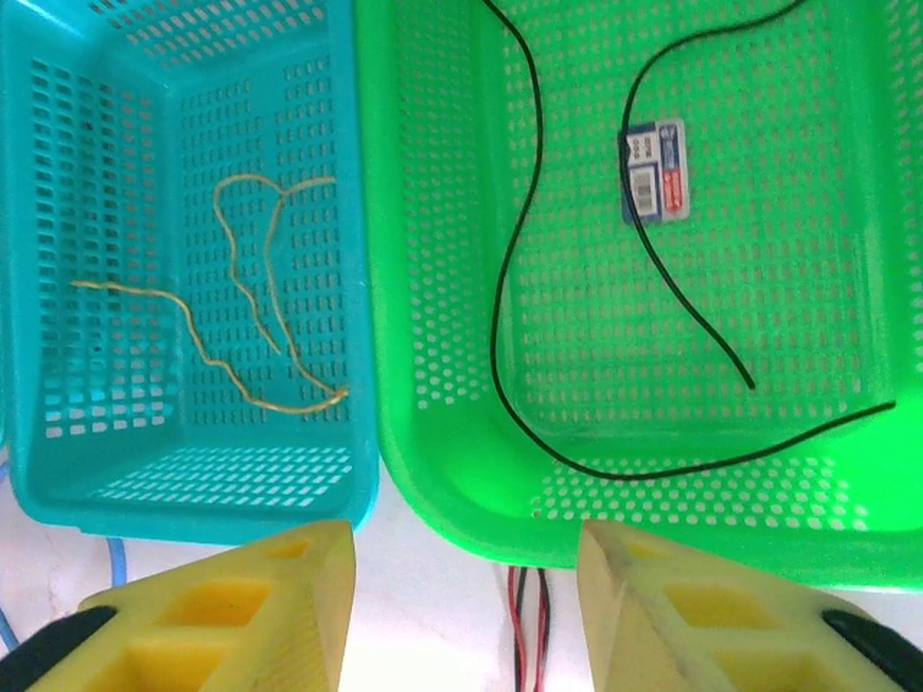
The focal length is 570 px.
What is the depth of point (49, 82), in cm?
37.6
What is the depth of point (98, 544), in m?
0.469
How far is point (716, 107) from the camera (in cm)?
29.8
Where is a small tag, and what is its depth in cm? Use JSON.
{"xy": [658, 169], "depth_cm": 30.8}
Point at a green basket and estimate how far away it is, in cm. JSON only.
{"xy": [796, 248], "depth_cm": 28.3}
